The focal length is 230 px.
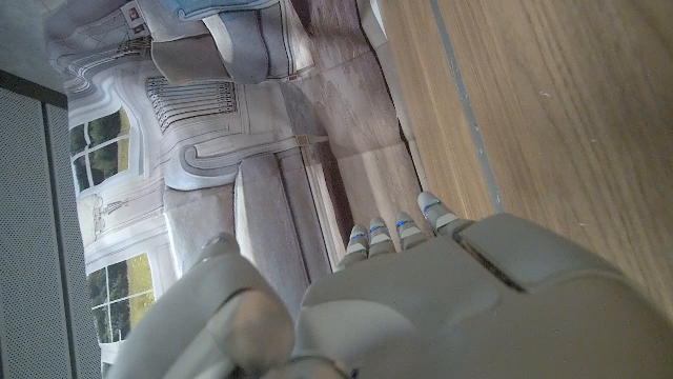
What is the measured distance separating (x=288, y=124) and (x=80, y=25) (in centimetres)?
65.9

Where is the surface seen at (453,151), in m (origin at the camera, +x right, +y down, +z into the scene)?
(0.171, -0.059, 0.331)

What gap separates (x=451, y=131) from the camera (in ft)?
1.057

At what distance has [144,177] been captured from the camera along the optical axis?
1.795 ft

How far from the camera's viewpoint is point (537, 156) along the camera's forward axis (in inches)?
7.07

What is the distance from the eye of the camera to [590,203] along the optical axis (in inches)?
5.75

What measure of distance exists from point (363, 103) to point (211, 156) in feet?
1.160

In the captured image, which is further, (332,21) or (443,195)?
(332,21)

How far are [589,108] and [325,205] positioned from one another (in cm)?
39.0

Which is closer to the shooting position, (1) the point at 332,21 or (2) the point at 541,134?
(2) the point at 541,134

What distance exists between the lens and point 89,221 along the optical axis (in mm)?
582

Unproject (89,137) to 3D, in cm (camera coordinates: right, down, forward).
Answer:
(-63.2, -14.2, 60.9)

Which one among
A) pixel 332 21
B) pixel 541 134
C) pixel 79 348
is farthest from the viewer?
pixel 79 348

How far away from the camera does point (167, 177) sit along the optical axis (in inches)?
20.42

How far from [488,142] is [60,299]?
5.352 feet

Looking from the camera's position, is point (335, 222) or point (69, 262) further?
point (69, 262)

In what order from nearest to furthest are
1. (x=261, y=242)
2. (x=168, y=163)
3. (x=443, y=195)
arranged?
(x=443, y=195) < (x=261, y=242) < (x=168, y=163)

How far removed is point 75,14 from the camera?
2.085 ft

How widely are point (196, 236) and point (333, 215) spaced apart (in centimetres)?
28.8

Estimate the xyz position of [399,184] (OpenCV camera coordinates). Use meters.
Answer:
(0.144, -0.024, 0.509)

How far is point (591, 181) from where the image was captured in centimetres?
14.2

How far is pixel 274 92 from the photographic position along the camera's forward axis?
0.573 metres

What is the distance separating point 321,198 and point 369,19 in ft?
1.381
